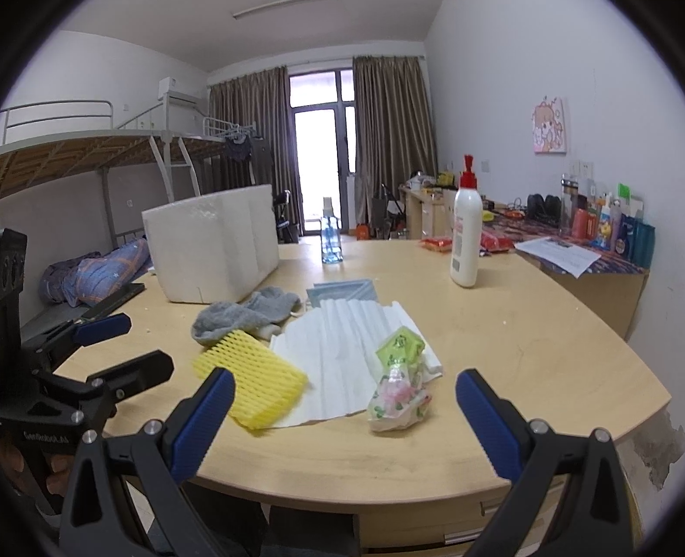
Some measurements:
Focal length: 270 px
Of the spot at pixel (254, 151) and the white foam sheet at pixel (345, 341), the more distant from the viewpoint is the spot at pixel (254, 151).
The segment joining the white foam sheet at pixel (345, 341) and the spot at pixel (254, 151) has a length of 354.8 cm.
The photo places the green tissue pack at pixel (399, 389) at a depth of 15.9 cm.
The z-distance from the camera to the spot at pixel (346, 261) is 51.5 cm.
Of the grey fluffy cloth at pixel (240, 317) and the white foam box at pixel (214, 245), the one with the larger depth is the white foam box.
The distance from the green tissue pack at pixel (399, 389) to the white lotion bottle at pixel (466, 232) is 26.8 cm.
